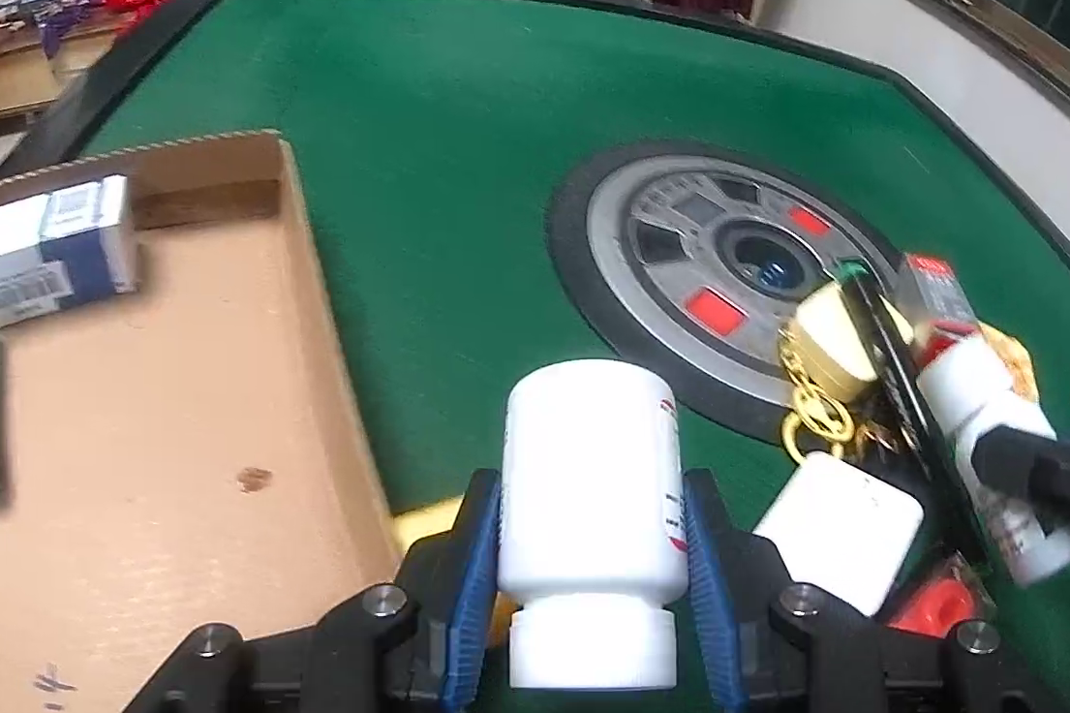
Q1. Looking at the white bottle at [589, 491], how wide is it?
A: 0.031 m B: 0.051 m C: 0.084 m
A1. A

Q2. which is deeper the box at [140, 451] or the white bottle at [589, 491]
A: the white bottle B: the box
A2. B

